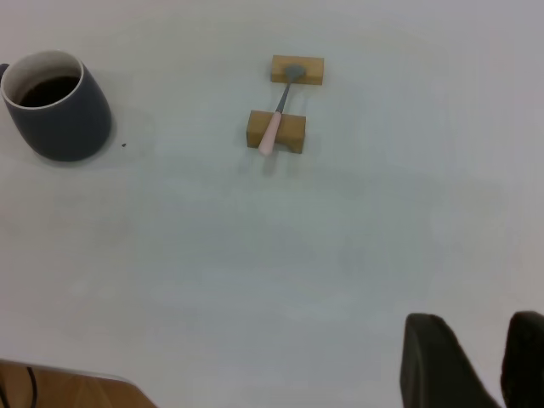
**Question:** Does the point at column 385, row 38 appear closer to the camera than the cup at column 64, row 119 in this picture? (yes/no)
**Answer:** no

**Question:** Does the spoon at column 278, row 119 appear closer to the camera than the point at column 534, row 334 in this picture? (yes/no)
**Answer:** no

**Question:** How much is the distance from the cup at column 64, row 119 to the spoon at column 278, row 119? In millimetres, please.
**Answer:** Looks like 212 millimetres.

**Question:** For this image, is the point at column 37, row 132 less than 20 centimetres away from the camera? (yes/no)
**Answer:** no

